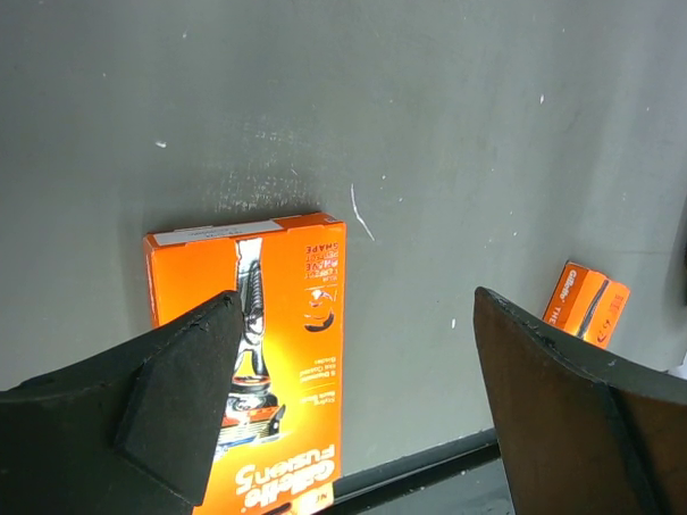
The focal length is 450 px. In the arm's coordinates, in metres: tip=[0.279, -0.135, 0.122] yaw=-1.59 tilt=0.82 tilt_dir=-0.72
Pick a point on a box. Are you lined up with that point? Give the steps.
Box: at (277, 451)
Going straight down, the gripper lands at: (260, 244)
Offset right in the picture ≈ 0.004 m
Offset up in the picture ≈ -0.130 m
Picture right, in the arm's axes = (cos(yaw), sin(yaw)) = (cos(-1.59), sin(-1.59)) = (-0.019, -1.000)
Picture up, in the arm's axes = (-sin(yaw), cos(yaw)) = (1.000, -0.019)
Move = offset right × picture right + offset up × picture up = 0.004 × (-0.019, -1.000) + (-0.130) × (1.000, -0.019) = (-0.130, -0.002) m
Goal = tip + move = (0.279, -0.135) + (-0.130, -0.002) = (0.149, -0.137) m
Distance to move = √((-0.130)² + (-0.002)²) = 0.130 m
Lined up (within 0.02 m)? 0.130 ≥ 0.02, so no
